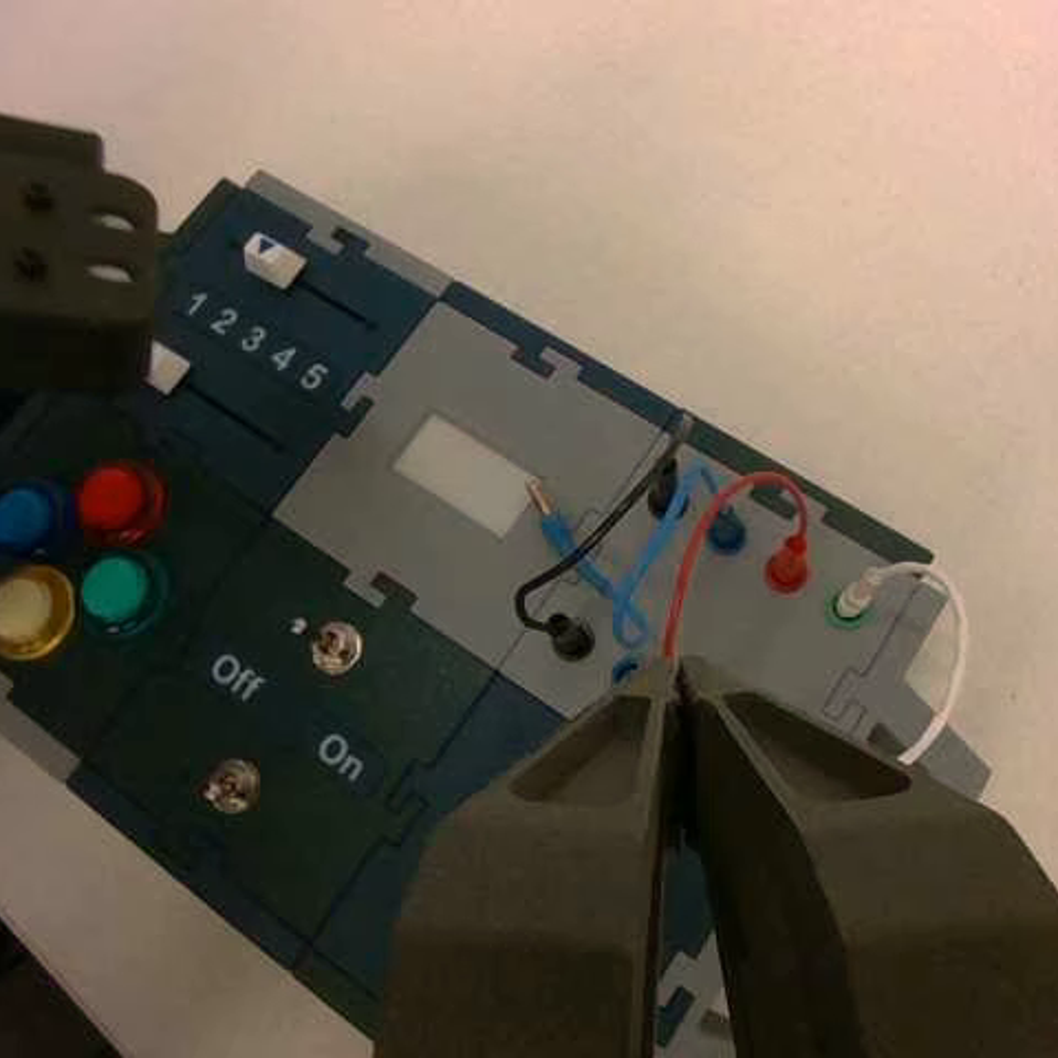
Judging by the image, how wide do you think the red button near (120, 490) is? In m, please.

0.028 metres.

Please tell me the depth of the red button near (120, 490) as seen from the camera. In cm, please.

32.3 centimetres.

